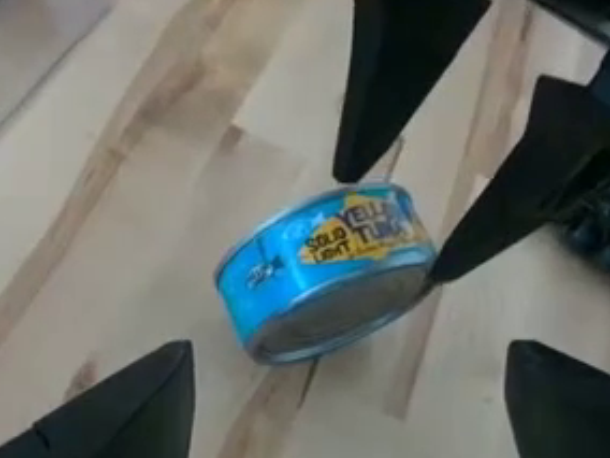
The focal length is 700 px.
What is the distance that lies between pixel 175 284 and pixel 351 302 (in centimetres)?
9.1

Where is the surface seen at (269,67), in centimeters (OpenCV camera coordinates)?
(-2.0, -9.0, 39.1)

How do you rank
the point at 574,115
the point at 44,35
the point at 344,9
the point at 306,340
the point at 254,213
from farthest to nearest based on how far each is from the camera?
the point at 344,9 → the point at 44,35 → the point at 254,213 → the point at 306,340 → the point at 574,115

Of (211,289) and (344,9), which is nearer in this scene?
(211,289)

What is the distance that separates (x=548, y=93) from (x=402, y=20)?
0.206ft

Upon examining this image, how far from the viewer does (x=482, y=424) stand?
12.04 inches

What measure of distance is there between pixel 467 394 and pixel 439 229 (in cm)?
8.8

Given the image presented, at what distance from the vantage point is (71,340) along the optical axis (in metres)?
0.279

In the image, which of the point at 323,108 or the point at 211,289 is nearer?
the point at 211,289

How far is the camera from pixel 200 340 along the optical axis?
0.293 metres

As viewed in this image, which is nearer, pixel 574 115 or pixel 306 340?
pixel 574 115

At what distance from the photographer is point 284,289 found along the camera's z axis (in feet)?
0.779

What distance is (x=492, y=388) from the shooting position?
31.7cm

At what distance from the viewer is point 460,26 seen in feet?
0.751

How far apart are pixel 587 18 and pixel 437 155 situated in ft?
0.693

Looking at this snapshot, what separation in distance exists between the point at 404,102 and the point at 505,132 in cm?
20.0

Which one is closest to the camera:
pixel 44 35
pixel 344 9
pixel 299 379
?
pixel 299 379

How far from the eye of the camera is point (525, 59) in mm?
453

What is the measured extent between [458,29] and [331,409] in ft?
0.523

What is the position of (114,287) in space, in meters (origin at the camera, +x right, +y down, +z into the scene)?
(-0.082, 0.025, 0.297)

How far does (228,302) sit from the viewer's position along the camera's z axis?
0.259 m

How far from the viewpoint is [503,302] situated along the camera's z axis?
34.5 cm

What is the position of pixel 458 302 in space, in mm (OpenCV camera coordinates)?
(74, 36, 338)
